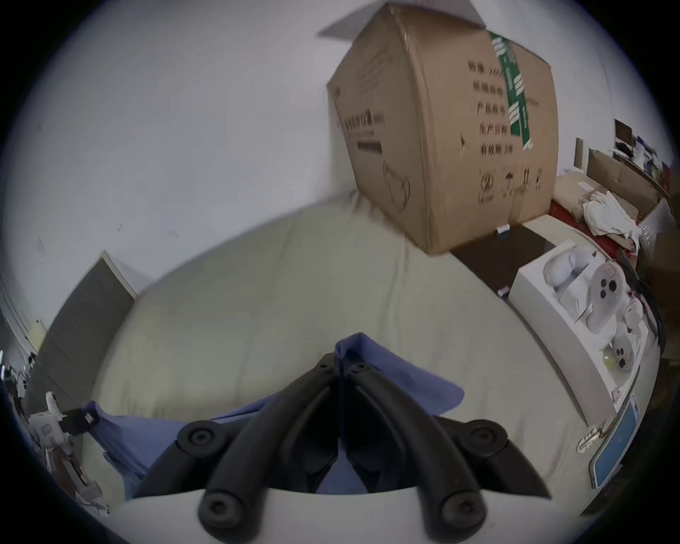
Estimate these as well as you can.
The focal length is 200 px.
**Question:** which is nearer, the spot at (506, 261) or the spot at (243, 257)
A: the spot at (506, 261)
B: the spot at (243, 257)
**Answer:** A: the spot at (506, 261)

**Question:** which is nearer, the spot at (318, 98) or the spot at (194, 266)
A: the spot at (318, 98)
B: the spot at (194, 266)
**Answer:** A: the spot at (318, 98)

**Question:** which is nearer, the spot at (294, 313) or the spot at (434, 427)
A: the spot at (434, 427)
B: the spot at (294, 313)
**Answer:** A: the spot at (434, 427)

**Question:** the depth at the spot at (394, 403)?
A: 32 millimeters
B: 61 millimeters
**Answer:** B: 61 millimeters

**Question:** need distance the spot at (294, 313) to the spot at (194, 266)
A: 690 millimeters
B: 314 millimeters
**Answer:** A: 690 millimeters

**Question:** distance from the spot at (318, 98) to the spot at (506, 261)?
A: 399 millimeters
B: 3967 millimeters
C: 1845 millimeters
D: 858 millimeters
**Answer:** D: 858 millimeters

